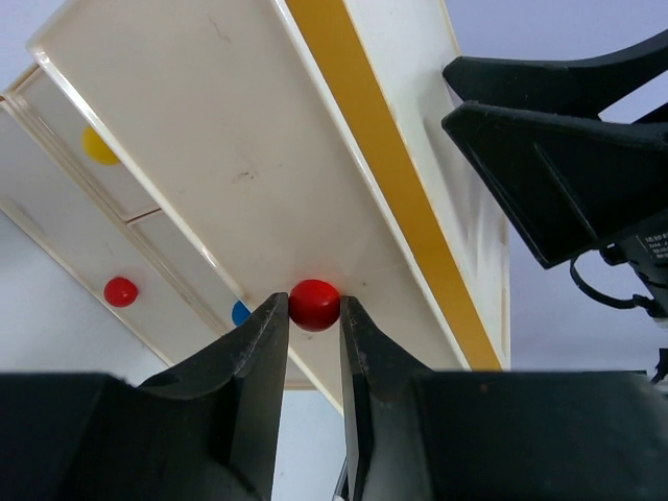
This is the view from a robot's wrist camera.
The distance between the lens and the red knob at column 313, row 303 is 14 cm.
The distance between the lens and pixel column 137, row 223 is 21 cm.
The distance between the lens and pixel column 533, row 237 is 18 cm.
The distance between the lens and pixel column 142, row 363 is 29 cm.
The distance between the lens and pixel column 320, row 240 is 14 cm.
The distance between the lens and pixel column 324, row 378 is 19 cm.
